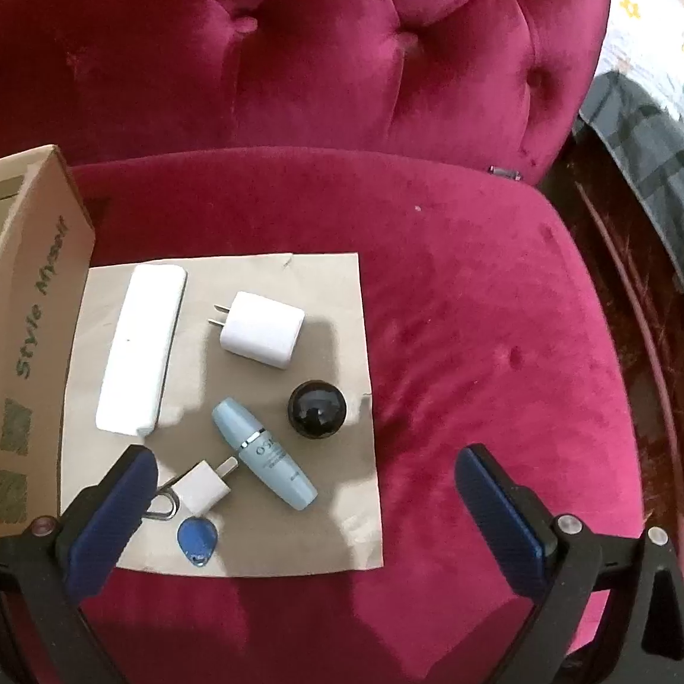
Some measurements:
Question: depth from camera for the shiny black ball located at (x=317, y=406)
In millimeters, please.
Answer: approximately 223 millimeters

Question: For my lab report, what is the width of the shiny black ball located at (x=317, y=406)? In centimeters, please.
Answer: approximately 3.6 centimeters

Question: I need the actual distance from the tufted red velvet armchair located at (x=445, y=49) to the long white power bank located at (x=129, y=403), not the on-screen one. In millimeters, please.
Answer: approximately 467 millimeters

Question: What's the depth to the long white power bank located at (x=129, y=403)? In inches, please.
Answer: approximately 9.0 inches

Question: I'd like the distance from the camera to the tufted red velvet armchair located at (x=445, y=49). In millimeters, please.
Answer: approximately 290 millimeters

